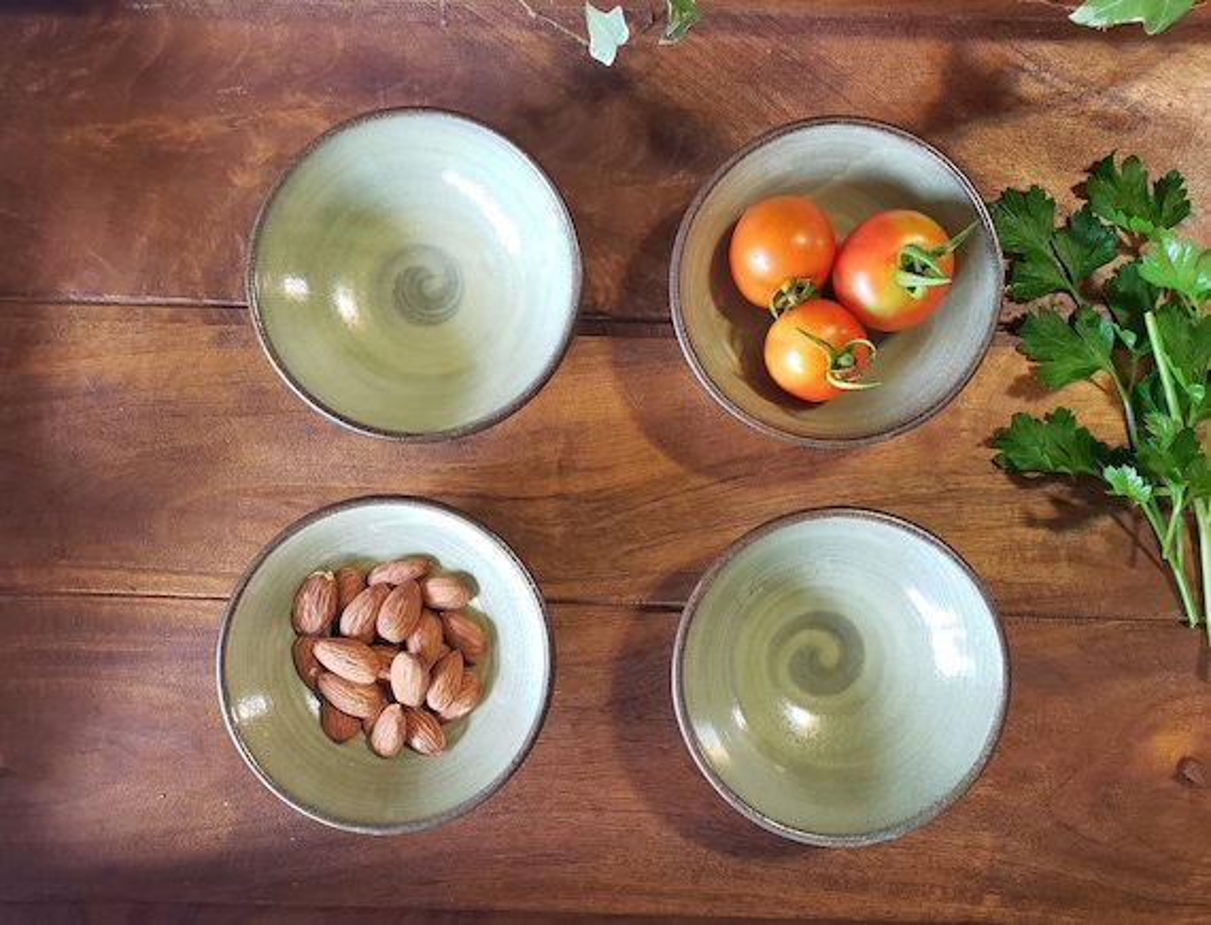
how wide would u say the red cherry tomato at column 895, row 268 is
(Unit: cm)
4.0 cm
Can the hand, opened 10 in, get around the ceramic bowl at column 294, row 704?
Yes
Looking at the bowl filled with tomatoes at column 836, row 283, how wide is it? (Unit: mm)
120 mm
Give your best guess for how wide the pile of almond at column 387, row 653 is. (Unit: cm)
6.8 cm
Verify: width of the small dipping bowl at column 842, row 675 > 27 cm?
No
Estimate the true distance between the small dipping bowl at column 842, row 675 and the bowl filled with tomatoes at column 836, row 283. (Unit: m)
0.146 m
